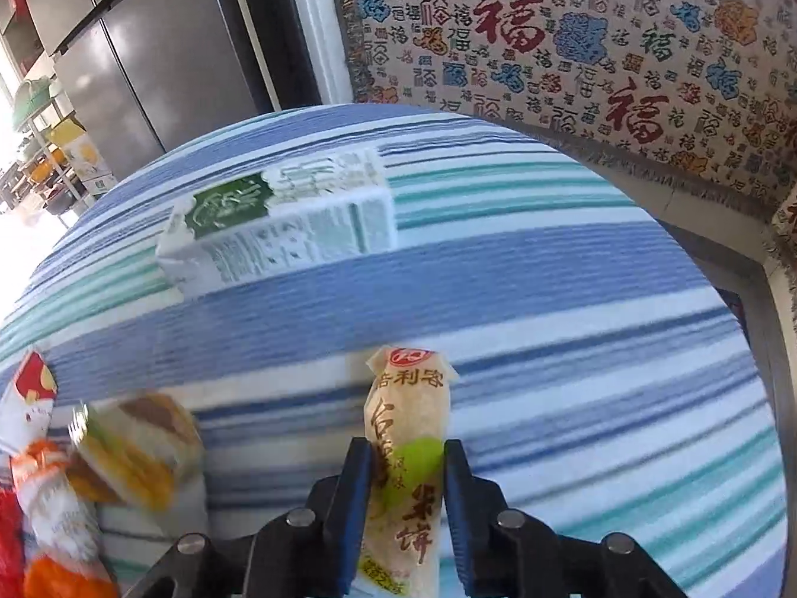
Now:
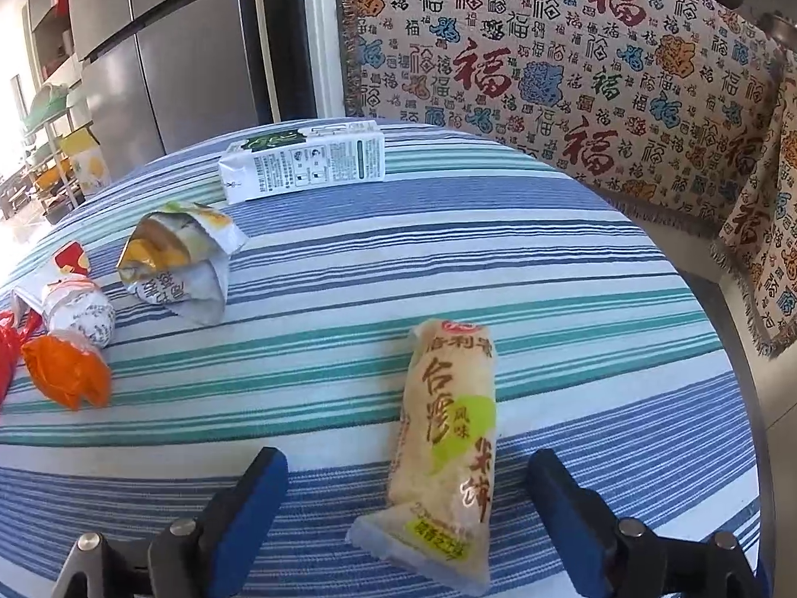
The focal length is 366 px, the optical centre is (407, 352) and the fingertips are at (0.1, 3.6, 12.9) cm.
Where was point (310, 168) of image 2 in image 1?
[285, 246]
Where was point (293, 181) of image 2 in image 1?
[264, 265]
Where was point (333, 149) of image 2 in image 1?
[314, 219]
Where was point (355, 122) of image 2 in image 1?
[347, 152]
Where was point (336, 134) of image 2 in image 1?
[317, 193]
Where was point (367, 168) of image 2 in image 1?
[368, 238]
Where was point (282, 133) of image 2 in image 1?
[240, 181]
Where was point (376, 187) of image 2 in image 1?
[386, 264]
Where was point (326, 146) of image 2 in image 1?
[302, 218]
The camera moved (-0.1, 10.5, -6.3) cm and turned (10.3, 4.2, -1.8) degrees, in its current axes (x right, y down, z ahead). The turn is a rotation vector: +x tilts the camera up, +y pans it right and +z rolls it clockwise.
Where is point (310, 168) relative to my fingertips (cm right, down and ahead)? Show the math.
Match in image 1: (285, 246)
Lens distortion: too large to triangulate
Depth ≈ 22.3 cm
Right of the camera ≈ -6.7 cm
Down from the camera ≈ -12.7 cm
From the fingertips = (right, down, depth) - fingertips = (-6.7, -12.7, 22.3) - (0.1, 3.6, 12.9) = (-6.8, -16.3, 9.4) cm
Between the fingers? no
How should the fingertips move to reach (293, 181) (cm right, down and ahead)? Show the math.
Match in image 1: (264, 265)
Lens distortion: too large to triangulate
Depth ≈ 22.7 cm
Right of the camera ≈ -8.0 cm
Down from the camera ≈ -12.0 cm
From the fingertips = (right, down, depth) - fingertips = (-8.0, -12.0, 22.7) - (0.1, 3.6, 12.9) = (-8.1, -15.6, 9.8) cm
Between the fingers? no
